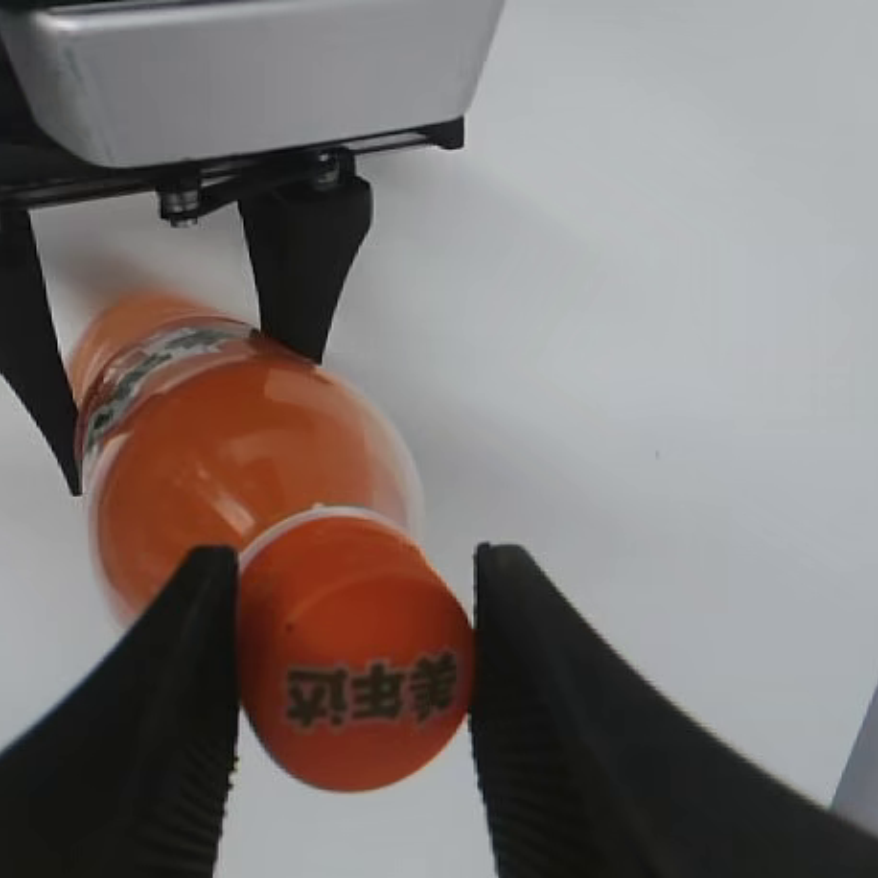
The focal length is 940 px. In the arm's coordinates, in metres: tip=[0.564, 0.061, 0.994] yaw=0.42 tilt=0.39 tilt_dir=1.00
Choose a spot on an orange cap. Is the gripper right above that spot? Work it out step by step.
Orange cap: at (353, 637)
Going straight down, the gripper lands at: (359, 622)
Gap right in the picture ≈ -0.004 m
Gap up in the picture ≈ 0.003 m
Picture right, in the arm's axes = (cos(yaw), sin(yaw)) = (cos(0.42), sin(0.42)) = (0.913, 0.408)
Picture up, in the arm's axes = (-sin(yaw), cos(yaw)) = (-0.408, 0.913)
Move = gap right × picture right + gap up × picture up = -0.004 × (0.913, 0.408) + 0.003 × (-0.408, 0.913) = (-0.005, 0.001) m
New position = tip + move = (0.564, 0.061) + (-0.005, 0.001) = (0.559, 0.062) m
Distance to move = √((-0.005)² + 0.001²) = 0.005 m
Lined up (within 0.02 m)? 0.005 < 0.02, so yes
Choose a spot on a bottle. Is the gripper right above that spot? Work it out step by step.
Bottle: at (217, 439)
Going straight down, the gripper lands at: (359, 622)
Gap right in the picture ≈ -0.009 m
Gap up in the picture ≈ 0.015 m
Picture right, in the arm's axes = (cos(yaw), sin(yaw)) = (cos(0.42), sin(0.42)) = (0.913, 0.408)
Picture up, in the arm's axes = (-sin(yaw), cos(yaw)) = (-0.408, 0.913)
Move = gap right × picture right + gap up × picture up = -0.009 × (0.913, 0.408) + 0.015 × (-0.408, 0.913) = (-0.014, 0.010) m
New position = tip + move = (0.564, 0.061) + (-0.014, 0.010) = (0.550, 0.071) m
Distance to move = √((-0.014)² + 0.010²) = 0.017 m
Lined up (within 0.02 m)? 0.017 < 0.02, so yes
